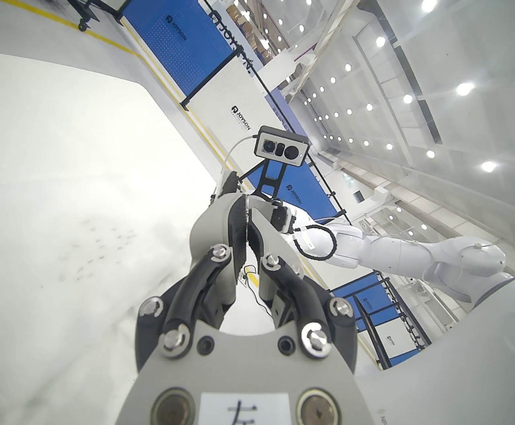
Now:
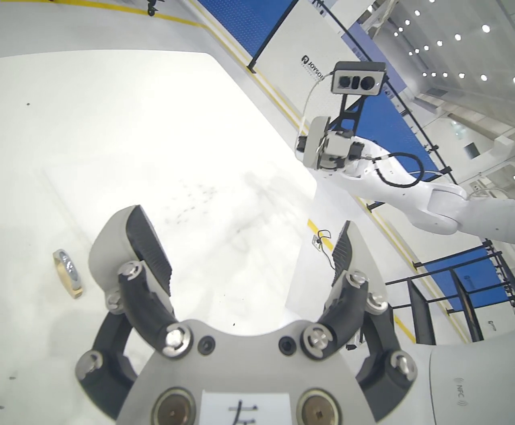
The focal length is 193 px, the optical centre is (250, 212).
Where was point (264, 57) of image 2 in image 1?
[198, 99]
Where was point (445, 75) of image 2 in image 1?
[339, 138]
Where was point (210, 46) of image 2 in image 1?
[144, 76]
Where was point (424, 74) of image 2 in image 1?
[324, 136]
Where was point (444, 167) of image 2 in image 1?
[340, 209]
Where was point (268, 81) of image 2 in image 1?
[199, 120]
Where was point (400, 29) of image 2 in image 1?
[309, 99]
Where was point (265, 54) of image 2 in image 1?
[198, 97]
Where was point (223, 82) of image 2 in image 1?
[153, 116]
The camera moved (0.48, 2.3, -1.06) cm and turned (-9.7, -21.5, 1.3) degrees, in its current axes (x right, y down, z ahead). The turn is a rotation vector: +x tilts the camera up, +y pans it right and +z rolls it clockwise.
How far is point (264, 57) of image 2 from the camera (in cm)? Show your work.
In image 1: (198, 99)
Lens distortion: too large to triangulate
Depth: about 256.0 cm
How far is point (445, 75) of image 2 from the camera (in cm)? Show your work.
In image 1: (339, 138)
Lens distortion: too large to triangulate
Depth: about 339.6 cm
